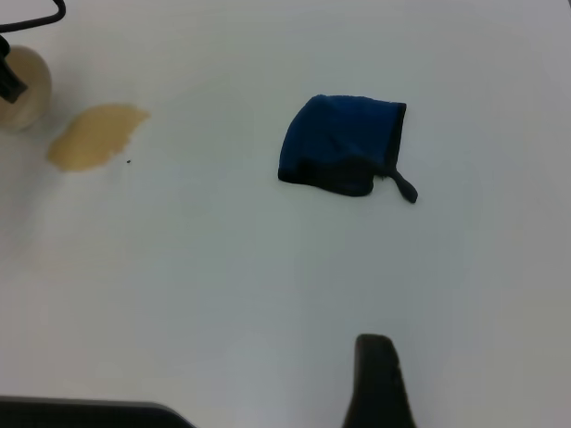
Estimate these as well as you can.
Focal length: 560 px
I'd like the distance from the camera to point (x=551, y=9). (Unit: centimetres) 73.5
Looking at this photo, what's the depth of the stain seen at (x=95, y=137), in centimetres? 61.4
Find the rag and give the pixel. (x=340, y=144)
